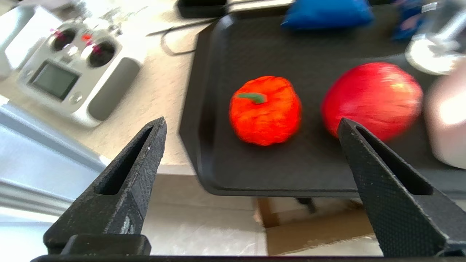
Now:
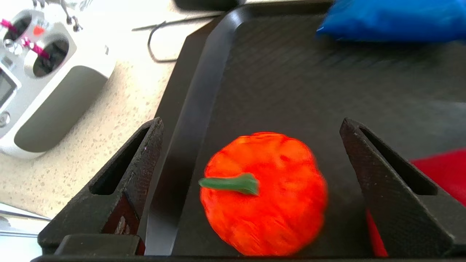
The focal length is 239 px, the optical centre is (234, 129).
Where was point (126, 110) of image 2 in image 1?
[157, 88]
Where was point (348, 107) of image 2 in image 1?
[306, 67]
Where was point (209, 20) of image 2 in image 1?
[207, 24]
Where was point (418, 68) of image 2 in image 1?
[342, 42]
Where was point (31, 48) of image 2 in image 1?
[84, 49]
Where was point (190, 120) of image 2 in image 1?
[211, 84]
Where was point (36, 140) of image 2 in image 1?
[97, 112]
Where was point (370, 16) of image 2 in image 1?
[311, 14]
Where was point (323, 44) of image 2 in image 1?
[287, 33]
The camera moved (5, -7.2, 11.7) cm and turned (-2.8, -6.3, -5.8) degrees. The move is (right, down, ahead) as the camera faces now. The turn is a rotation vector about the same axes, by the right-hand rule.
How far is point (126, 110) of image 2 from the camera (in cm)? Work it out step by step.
Match in image 1: (157, 88)
Lens distortion: small
Without the rotation = (157, 88) rotated by (2.8, 6.3, 5.8) degrees = (189, 71)
Shift in x = 189 − 126 = 63 px
Pixels from centre = 189 − 234 = -45 px
Depth = (focal length × move right − pixels from centre × move ahead) / shift = (239 × 5 − (-45) × 11.7) / 63 = (1195 − (-526.5)) / 63 = 1721.5 / 63 = 27.3 cm
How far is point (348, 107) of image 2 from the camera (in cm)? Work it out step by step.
Match in image 1: (306, 67)
Lens distortion: small
Without the rotation = (306, 67) rotated by (2.8, 6.3, 5.8) degrees = (344, 61)
Shift in y = 61 − 107 = -46 px
Pixels from centre = 61 − 129 = -68 px
Depth = (focal length × move down − pixels from centre × move ahead) / shift = (239 × (-7.2) − (-68) × 11.7) / (-46) = (-1720.8 − (-795.6)) / (-46) = -925.2 / (-46) = 20.1 cm
